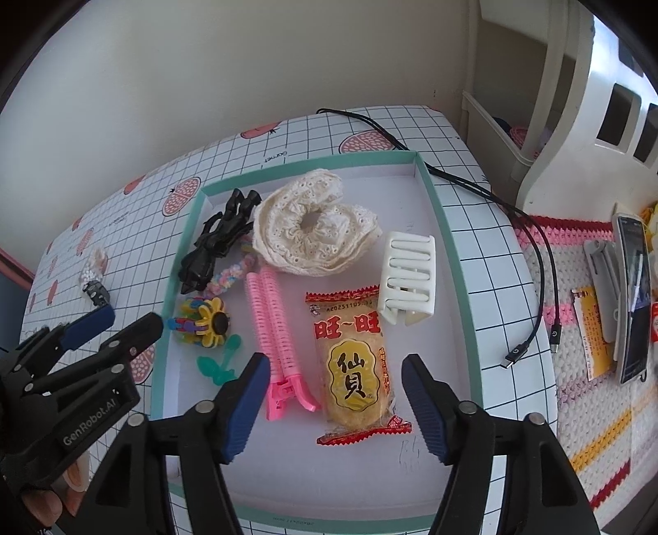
Q1. Out of point 403,298 and the pink clip at 275,329, which one is the farther away?
A1. the pink clip at 275,329

Q2. Which is the more distant of point 313,76 and the snack bag at 355,366?
A2. point 313,76

Q3. Point 459,105 nearer to the lens than point 253,462? (yes/no)
A3. no

Q4. how about point 235,312, is it farther than 30 centimetres from the camera
(yes/no)
A4. no

Q5. From where this photo was taken, how far away is point 193,451 in centimetres?
A5. 5.1 centimetres

Q6. distance from camera to point 160,446 in centimetres?
A6. 5.6 centimetres

Q7. How far would I have to move to get from point 253,462 to the snack bag at 355,366 in a straight line in centimetres?
A7. 10.8 centimetres

Q8. Straight-line distance, point 160,446 to the pink clip at 275,329 in centimetres?
A8. 10.8 centimetres

